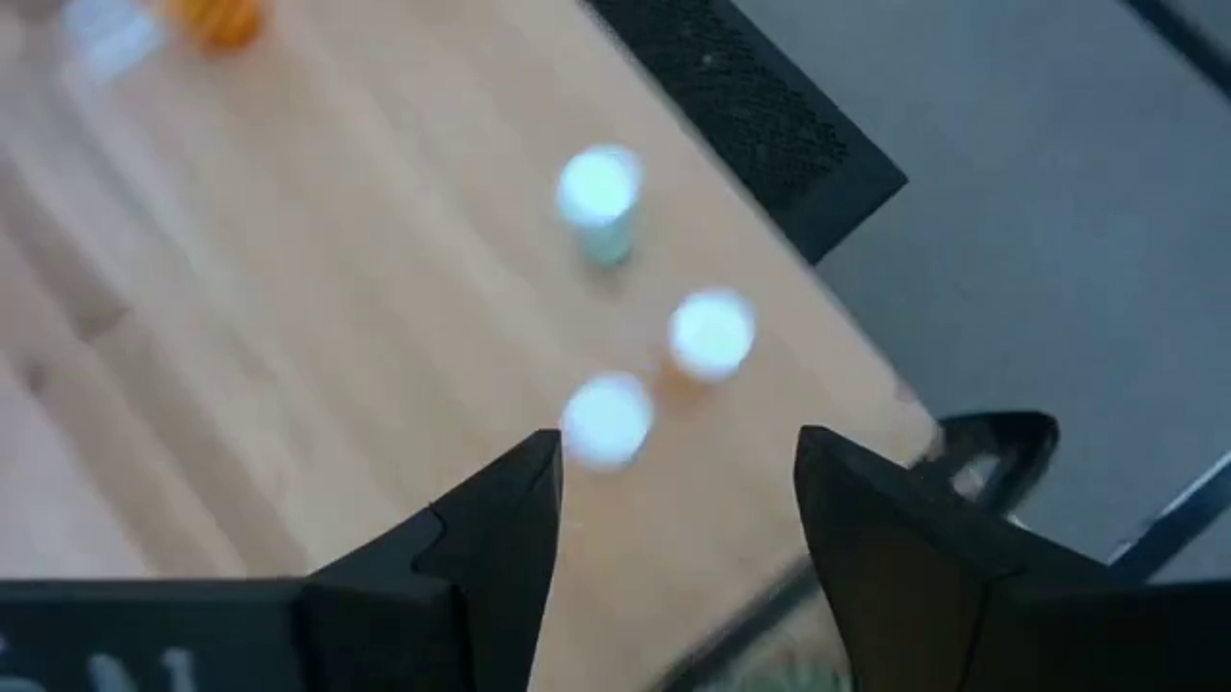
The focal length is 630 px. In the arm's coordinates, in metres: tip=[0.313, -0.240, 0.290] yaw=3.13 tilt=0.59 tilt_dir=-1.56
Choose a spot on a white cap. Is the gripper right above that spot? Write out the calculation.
White cap: at (608, 410)
Where the gripper would land: (656, 477)
Error right in the picture ~ -0.017 m
Error up in the picture ~ 0.019 m
Picture right, in the arm's axes = (cos(yaw), sin(yaw)) = (cos(3.13), sin(3.13)) = (-1.000, 0.012)
Picture up, in the arm's axes = (-sin(yaw), cos(yaw)) = (-0.012, -1.000)
Move = error right * picture right + error up * picture up = -0.017 * (-1.000, 0.012) + 0.019 * (-0.012, -1.000) = (0.017, -0.019) m
Target = tip + move = (0.313, -0.240) + (0.017, -0.019) = (0.330, -0.259) m
Length of the move = sqrt(0.017**2 + (-0.019)**2) = 0.025 m
Lined up (within 0.02 m)? 0.025 >= 0.02, so no
